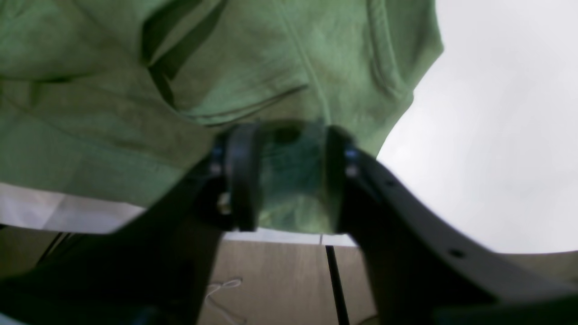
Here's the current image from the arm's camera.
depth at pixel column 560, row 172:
6 inches
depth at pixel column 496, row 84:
5 inches
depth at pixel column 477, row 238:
6 inches
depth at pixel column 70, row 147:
5 inches
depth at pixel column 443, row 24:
5 inches
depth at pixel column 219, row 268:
42 inches
